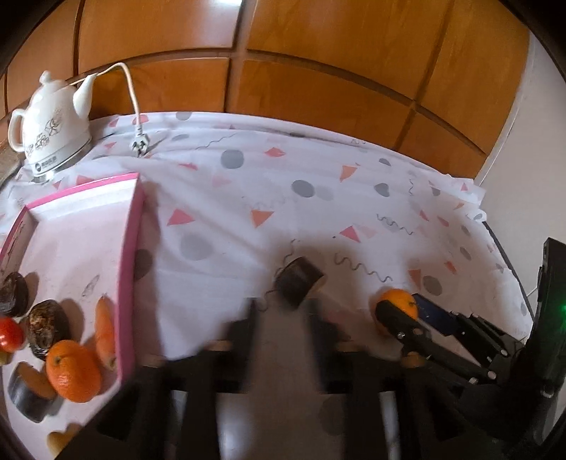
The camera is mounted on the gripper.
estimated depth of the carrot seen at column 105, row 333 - 93 millimeters
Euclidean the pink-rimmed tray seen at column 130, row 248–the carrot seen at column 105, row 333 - 69 millimeters
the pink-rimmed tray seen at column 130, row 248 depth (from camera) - 138 millimeters
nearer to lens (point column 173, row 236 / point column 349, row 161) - point column 173, row 236
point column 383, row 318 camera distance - 146 millimeters
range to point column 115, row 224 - 166 millimeters
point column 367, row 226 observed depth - 258 millimeters
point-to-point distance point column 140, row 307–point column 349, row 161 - 379 millimeters
